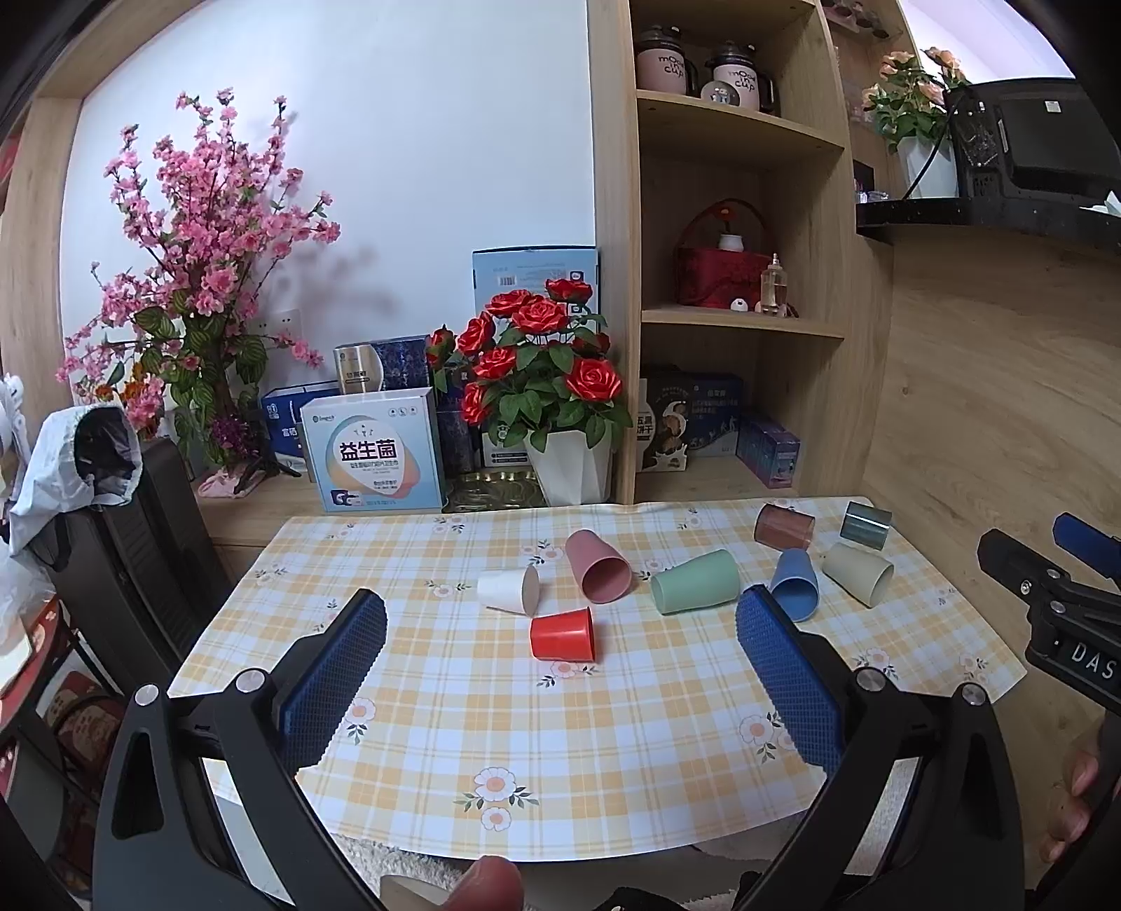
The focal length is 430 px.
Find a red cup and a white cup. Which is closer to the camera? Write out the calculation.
Red cup: pixel (558, 637), depth ≈ 44.4 cm
White cup: pixel (504, 589), depth ≈ 51.9 cm
Depths: 44.4 < 51.9
Closer to the camera: red cup
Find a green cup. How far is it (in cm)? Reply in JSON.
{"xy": [706, 580], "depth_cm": 51.1}
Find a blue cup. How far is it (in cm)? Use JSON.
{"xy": [796, 580], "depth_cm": 51.9}
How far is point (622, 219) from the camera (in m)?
0.605
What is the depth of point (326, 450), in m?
0.785
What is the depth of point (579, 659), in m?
0.447
